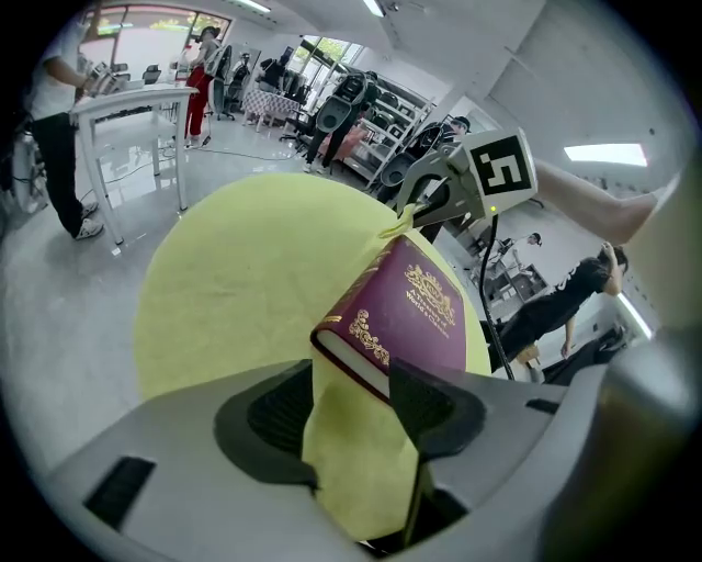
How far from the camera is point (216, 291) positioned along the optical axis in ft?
0.362

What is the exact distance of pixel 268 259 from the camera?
0.504 ft

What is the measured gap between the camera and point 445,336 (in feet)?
0.529

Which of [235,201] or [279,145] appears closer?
[235,201]

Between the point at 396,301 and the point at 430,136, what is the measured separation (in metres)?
2.190

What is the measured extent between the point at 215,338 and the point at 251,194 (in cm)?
18.5

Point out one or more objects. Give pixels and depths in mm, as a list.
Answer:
- yellow table (241,276): 129 mm
- book (411,307): 155 mm

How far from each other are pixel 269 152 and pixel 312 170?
0.699 meters

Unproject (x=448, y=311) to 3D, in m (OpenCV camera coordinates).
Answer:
(0.124, 0.040, 0.191)

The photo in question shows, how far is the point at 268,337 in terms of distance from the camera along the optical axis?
11.5 centimetres

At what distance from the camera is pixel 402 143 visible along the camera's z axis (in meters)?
2.447

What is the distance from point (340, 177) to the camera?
2469 mm

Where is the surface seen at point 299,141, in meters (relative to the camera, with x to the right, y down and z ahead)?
(-0.954, -2.619, 2.491)

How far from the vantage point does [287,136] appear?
2390 millimetres

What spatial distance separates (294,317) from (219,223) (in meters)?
0.128

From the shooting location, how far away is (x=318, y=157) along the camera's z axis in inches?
93.86

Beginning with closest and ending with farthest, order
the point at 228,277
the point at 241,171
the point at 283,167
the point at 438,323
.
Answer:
the point at 228,277
the point at 438,323
the point at 241,171
the point at 283,167

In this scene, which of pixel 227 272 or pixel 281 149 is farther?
pixel 281 149
